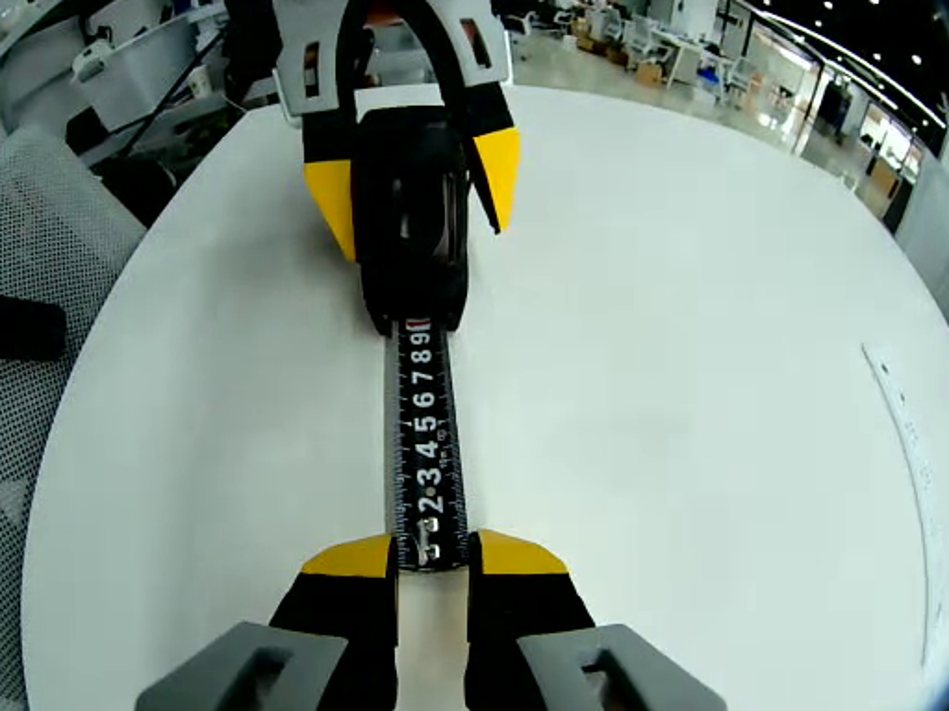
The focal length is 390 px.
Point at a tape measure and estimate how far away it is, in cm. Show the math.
Position in the image: (427, 467)
Opposite edges: (393, 445), (457, 443)
Size in the image = sqrt((457 - 393)^2 + (445 - 443)^2) = 64 px
Actual size ≈ 2.3 cm
Depth = focal length * actual size / size in the image = 390 * 2.3 / 64 = 14.0 cm
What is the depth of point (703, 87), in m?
2.920
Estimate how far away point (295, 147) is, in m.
0.317
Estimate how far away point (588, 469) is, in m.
0.140
